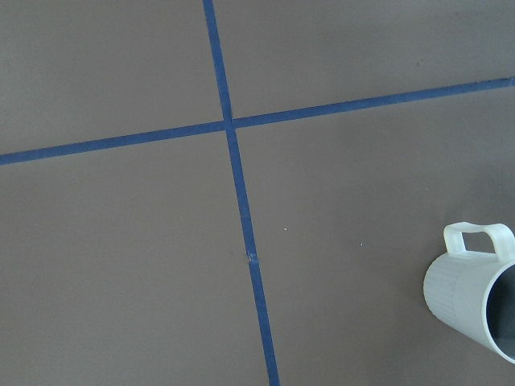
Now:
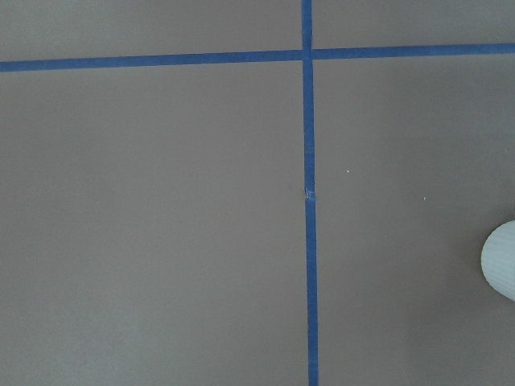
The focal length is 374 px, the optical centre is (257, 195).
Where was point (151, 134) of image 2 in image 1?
[83, 222]
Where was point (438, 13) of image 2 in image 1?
[344, 72]
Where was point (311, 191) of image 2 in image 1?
[253, 254]
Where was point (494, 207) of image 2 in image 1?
[426, 243]
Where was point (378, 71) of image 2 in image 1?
[298, 132]
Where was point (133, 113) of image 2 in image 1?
[61, 203]
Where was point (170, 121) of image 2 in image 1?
[101, 206]
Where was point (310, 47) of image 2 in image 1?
[230, 117]
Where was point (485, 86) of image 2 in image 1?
[397, 132]
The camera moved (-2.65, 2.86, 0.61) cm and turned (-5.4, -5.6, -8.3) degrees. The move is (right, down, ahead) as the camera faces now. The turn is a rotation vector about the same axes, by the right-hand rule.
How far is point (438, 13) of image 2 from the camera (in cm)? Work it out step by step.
Match in image 1: (344, 72)
Lens distortion: small
Corrected for the turn = (344, 72) rotated by (5.4, 5.6, 8.3) degrees = (408, 45)
Shift in y = 45 − 13 = 32 px
Pixels from centre = 45 − 195 = -150 px
Depth = (focal length × move down − pixels from centre × move ahead) ÷ shift = (374 × 2.86 − (-150) × 0.61) ÷ 32 = (1069.64 − (-91.5)) ÷ 32 = 1161.14 ÷ 32 = 36.3 cm
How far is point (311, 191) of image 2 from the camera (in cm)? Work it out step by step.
Match in image 1: (253, 254)
Lens distortion: small
Corrected for the turn = (253, 254) rotated by (5.4, 5.6, 8.3) degrees = (283, 220)
Shift in y = 220 − 191 = 29 px
Pixels from centre = 220 − 195 = 25 px
Depth = (focal length × move down − pixels from centre × move ahead) ÷ shift = (374 × 2.86 − 25 × 0.61) ÷ 29 = (1069.64 − 15.25) ÷ 29 = 1054.39 ÷ 29 = 36.4 cm
